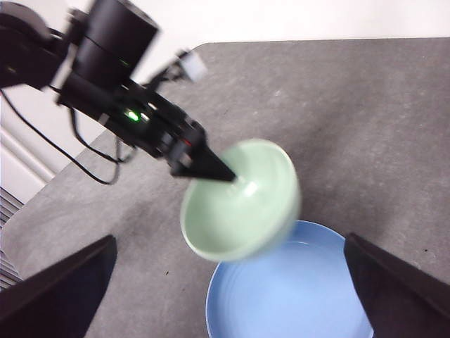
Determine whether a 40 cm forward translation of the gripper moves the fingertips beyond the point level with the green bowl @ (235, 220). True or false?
True
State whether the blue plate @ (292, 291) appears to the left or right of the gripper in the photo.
right
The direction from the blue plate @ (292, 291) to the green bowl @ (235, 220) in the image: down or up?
up
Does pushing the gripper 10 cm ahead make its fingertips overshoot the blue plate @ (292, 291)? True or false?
False
